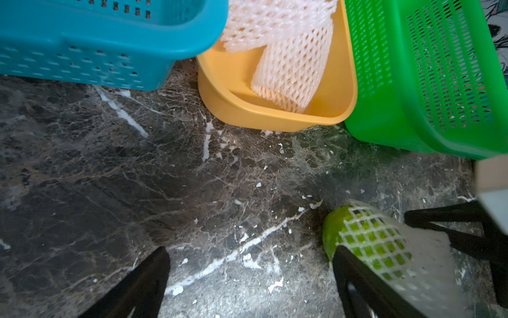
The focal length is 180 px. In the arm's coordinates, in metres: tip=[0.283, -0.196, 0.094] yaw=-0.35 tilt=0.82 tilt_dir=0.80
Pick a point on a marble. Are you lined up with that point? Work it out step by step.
Marble: pixel (205, 188)
Spot straight below the gripper: (215, 233)
Gap right in the image: about -0.011 m
Gap up in the image: about 0.039 m
Image right, in the arm's axes = (cos(yaw), sin(yaw)) = (cos(-0.35), sin(-0.35)) = (0.939, -0.343)
Image up, in the arm's axes = (-sin(yaw), cos(yaw)) = (0.343, 0.939)
Move = gap right * image right + gap up * image up = -0.011 * (0.939, -0.343) + 0.039 * (0.343, 0.939) = (0.003, 0.040) m
Goal = tip + move = (0.283, -0.196) + (0.003, 0.040) = (0.286, -0.156) m
Length of the move = sqrt(0.003^2 + 0.040^2) = 0.040 m
Lined up (within 0.02 m)? 0.040 >= 0.02, so no
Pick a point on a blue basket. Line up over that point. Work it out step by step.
Blue basket: pixel (117, 43)
Spot straight below the gripper: (215, 233)
Gap right in the image: about -0.065 m
Gap up in the image: about 0.079 m
Image right, in the arm's axes = (cos(yaw), sin(yaw)) = (cos(-0.35), sin(-0.35)) = (0.939, -0.343)
Image up, in the arm's axes = (-sin(yaw), cos(yaw)) = (0.343, 0.939)
Move = gap right * image right + gap up * image up = -0.065 * (0.939, -0.343) + 0.079 * (0.343, 0.939) = (-0.034, 0.096) m
Goal = tip + move = (0.283, -0.196) + (-0.034, 0.096) = (0.249, -0.100) m
Length of the move = sqrt((-0.034)^2 + 0.096^2) = 0.102 m
Lined up to begin with (within 0.02 m)? 0.102 >= 0.02, so no
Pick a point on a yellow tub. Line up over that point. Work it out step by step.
Yellow tub: pixel (226, 70)
Spot straight below the gripper: (215, 233)
Gap right in the image: about 0.004 m
Gap up in the image: about 0.161 m
Image right, in the arm's axes = (cos(yaw), sin(yaw)) = (cos(-0.35), sin(-0.35)) = (0.939, -0.343)
Image up, in the arm's axes = (-sin(yaw), cos(yaw)) = (0.343, 0.939)
Move = gap right * image right + gap up * image up = 0.004 * (0.939, -0.343) + 0.161 * (0.343, 0.939) = (0.059, 0.150) m
Goal = tip + move = (0.283, -0.196) + (0.059, 0.150) = (0.342, -0.046) m
Length of the move = sqrt(0.059^2 + 0.150^2) = 0.161 m
Lined up to begin with (within 0.02 m)? 0.161 >= 0.02, so no
